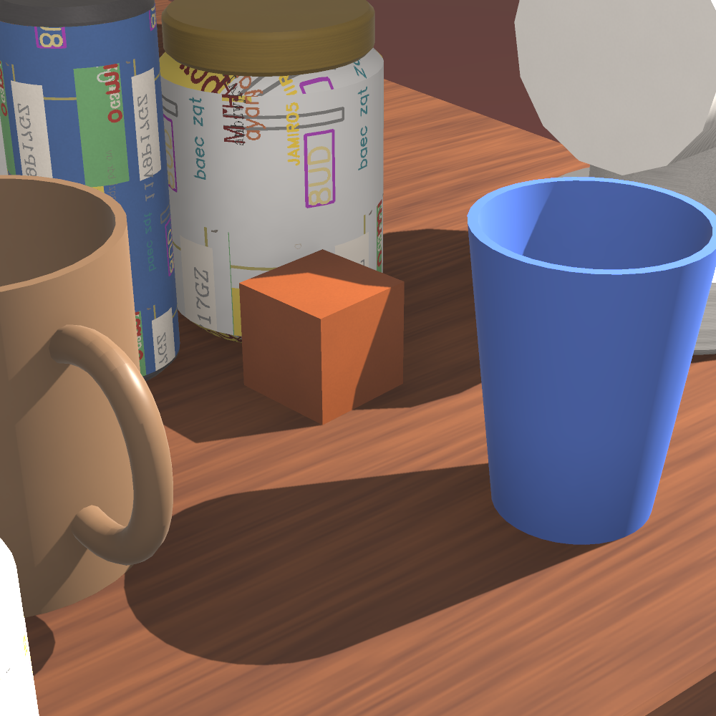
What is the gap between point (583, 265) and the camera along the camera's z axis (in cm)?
41.5

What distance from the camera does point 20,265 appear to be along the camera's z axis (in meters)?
0.407

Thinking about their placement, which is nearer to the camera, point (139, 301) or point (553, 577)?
point (553, 577)

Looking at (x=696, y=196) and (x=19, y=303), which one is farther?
(x=696, y=196)

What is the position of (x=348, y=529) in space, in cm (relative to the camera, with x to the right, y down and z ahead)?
(-0.3, 5.1, 40.6)

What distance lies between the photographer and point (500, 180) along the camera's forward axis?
0.662 m

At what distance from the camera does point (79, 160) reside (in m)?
0.436

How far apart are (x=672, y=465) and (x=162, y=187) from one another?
0.628 ft

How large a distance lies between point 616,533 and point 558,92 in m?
0.176

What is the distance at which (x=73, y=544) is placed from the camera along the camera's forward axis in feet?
1.208

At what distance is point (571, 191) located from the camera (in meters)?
0.407

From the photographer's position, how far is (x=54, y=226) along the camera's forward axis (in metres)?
0.398

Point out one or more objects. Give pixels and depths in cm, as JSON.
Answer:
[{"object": "cup", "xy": [585, 346], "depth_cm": 36.0}, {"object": "block", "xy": [322, 334], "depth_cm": 44.4}]

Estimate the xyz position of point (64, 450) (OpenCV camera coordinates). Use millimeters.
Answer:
(-76, 24, 355)

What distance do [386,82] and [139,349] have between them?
37.7 cm

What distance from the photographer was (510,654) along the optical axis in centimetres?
35.7

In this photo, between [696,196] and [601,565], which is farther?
[696,196]

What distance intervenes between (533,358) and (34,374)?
0.131 m
